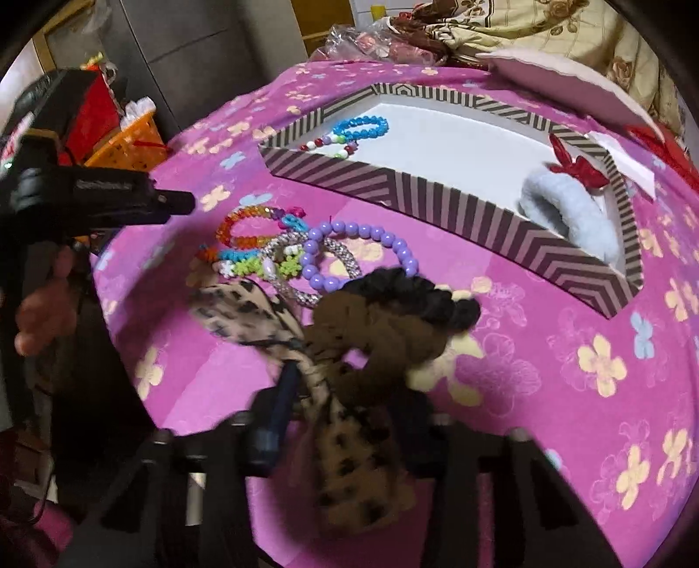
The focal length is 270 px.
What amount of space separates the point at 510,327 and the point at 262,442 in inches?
5.28

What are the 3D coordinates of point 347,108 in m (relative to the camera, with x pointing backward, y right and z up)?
(-0.282, 0.013, 0.246)

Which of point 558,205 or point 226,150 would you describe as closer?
point 558,205

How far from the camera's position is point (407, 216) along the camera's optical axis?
18.3 cm

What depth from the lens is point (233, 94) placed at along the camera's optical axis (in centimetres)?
101.1

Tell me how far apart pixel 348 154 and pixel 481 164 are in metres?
0.131

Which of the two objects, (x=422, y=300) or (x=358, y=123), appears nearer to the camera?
(x=422, y=300)

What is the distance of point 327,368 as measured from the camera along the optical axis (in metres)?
0.116

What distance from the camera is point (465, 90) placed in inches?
13.44

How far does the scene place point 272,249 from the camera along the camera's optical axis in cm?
16.6

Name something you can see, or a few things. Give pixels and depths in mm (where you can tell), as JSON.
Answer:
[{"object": "purple bead bracelet", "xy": [362, 249]}, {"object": "red bow", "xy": [576, 164]}, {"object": "white scrunchie", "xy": [568, 214]}, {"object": "blue bead bracelet", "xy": [362, 127]}, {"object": "leopard-print bow", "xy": [315, 372]}, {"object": "striped tray", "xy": [437, 192], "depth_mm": 145}]

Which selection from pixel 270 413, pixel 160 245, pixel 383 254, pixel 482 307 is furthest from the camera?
pixel 160 245

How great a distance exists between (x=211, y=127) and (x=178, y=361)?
0.562m

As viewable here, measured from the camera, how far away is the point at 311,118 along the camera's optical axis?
0.254 metres

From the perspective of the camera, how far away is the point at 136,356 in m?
0.169

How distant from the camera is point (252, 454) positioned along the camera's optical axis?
6.5 cm

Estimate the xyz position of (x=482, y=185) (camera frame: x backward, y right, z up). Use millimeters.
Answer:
(-186, 121, 94)

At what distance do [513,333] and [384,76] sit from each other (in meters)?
0.605
